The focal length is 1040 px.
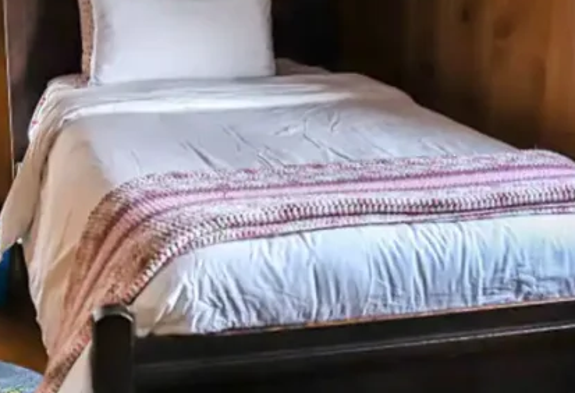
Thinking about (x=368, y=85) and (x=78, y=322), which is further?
(x=368, y=85)

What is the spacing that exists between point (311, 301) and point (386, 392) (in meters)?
0.24

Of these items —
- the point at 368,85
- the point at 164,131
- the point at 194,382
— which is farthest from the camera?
the point at 368,85

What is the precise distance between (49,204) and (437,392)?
111cm

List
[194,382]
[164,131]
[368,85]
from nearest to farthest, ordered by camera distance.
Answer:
[194,382] < [164,131] < [368,85]

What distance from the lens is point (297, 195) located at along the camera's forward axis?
1.90 metres

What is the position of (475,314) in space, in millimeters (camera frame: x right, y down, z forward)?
(326, 205, 1852)

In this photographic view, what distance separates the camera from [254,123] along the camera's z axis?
2.65 m

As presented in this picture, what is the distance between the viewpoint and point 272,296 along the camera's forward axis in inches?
67.6

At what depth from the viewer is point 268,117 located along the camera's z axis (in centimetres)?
273

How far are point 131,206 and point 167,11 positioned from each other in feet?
4.69

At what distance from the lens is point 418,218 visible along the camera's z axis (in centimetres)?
186

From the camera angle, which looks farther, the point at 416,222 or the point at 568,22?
the point at 568,22

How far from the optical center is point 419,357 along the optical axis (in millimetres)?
1827

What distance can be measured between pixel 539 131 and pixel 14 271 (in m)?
1.82

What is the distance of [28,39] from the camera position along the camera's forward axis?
336 centimetres

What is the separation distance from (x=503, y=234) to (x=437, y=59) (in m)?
1.45

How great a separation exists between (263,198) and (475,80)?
1.32 m

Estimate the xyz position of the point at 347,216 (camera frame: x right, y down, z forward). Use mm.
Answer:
(102, 35, 1822)

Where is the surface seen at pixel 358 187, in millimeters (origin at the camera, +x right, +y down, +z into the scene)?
(132, -17, 1973)

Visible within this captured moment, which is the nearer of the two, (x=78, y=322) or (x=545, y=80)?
(x=78, y=322)

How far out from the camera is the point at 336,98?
299cm

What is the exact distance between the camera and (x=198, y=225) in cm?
173
